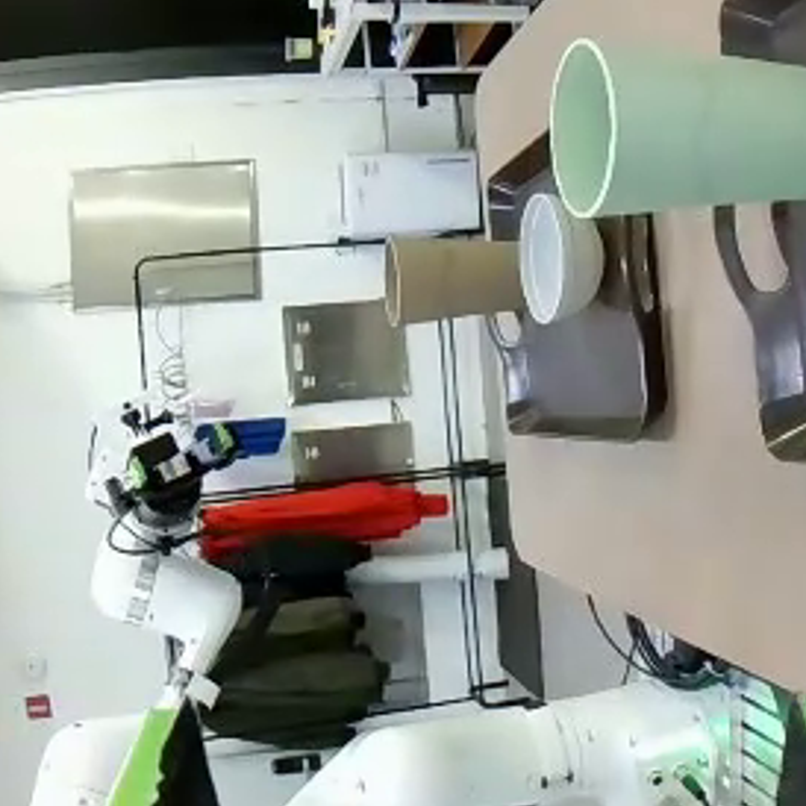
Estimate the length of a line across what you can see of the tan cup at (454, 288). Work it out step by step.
True span ≈ 7.3 cm
Endpoints: (454, 239), (454, 316)
Span in the image = 316 - 239 = 77 px
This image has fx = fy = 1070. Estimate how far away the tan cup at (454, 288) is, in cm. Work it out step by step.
Distance = focal length · true span / span in the image = 1070 · 7.3 / 77 = 101.4 cm
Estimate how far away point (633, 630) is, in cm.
122.0
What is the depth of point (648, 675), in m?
1.17
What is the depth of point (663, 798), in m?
1.08
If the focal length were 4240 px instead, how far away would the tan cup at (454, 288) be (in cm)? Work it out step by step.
Distance = focal length · true span / span in the image = 4240 · 7.3 / 77 = 402.0 cm
